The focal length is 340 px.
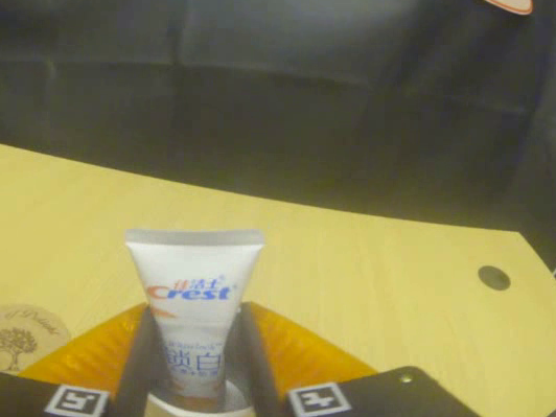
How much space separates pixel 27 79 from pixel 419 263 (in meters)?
0.826

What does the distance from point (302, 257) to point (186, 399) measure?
0.243 metres

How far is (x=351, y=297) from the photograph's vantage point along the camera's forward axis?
31.6 centimetres

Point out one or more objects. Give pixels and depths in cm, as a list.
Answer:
- round coaster (15,337): 17.8 cm
- toothpaste (192,300): 11.8 cm

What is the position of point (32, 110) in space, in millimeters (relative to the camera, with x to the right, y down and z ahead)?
(-540, -238, 571)

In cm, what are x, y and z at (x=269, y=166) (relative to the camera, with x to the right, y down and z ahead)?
(-1.4, -7.9, 56.0)

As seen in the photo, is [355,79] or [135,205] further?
[355,79]

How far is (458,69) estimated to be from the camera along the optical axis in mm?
437

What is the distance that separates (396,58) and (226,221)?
0.371m

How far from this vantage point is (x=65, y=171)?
16.99 inches

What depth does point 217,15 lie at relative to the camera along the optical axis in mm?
456

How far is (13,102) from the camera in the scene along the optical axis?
548 mm

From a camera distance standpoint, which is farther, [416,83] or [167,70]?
[167,70]

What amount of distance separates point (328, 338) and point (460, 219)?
427mm

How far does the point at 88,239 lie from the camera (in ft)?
1.024

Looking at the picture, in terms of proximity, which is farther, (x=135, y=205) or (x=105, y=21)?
(x=105, y=21)

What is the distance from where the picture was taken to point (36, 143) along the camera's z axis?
60.7 cm

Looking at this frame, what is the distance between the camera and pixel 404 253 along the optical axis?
400mm
